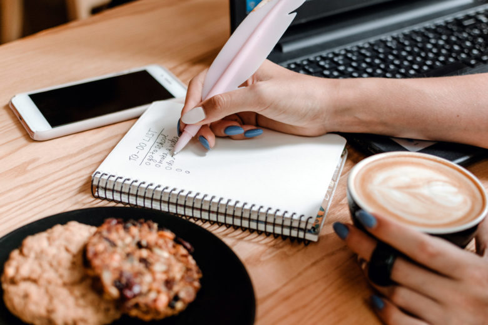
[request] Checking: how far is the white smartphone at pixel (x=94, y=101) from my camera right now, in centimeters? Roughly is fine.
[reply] 53 cm
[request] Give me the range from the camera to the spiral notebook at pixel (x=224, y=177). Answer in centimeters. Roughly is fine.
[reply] 46 cm
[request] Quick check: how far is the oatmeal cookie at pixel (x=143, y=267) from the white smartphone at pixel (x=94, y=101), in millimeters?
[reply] 193 mm
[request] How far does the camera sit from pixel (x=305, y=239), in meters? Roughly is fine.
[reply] 0.44 m
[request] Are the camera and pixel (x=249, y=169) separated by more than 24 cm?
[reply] Yes
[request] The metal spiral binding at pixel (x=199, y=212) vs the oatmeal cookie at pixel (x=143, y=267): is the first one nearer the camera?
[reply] No
